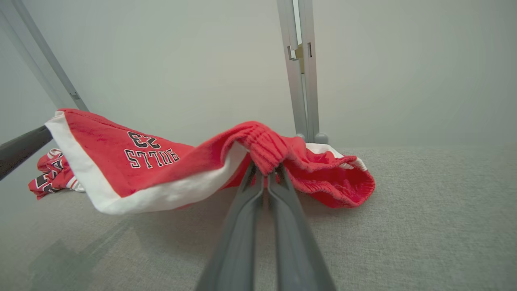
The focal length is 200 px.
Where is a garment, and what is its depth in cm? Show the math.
Position in the image: (142, 173)
Endpoints: (68, 160), (373, 180)
Size in pixels = √((373 − 68)² + (180 − 160)²) = 306 px
Physical size ≈ 31.3 cm
Distance = focal length × physical size ÷ size in pixels = 200 × 31.3 ÷ 306 = 20.5 cm
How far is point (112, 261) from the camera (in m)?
0.219
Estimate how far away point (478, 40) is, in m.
0.391
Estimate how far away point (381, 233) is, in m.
0.185
